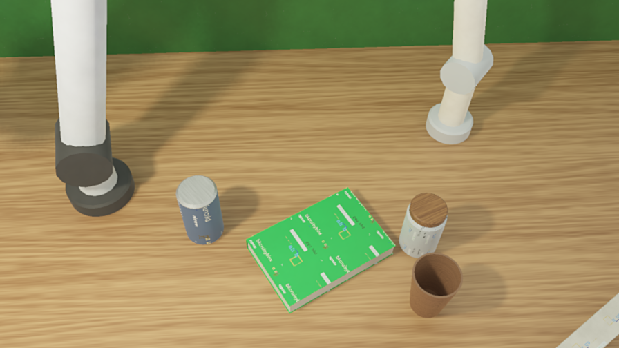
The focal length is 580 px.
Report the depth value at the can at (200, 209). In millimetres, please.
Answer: About 930 mm.
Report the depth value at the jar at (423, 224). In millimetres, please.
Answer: About 930 mm.
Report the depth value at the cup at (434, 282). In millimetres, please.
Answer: About 955 mm.
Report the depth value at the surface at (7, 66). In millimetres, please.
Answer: About 1278 mm.
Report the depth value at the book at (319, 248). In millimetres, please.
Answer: About 987 mm.
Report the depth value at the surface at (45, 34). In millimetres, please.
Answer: About 1254 mm.
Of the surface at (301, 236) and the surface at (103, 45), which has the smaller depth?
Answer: The surface at (103, 45).
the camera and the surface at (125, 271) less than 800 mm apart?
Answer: Nope.
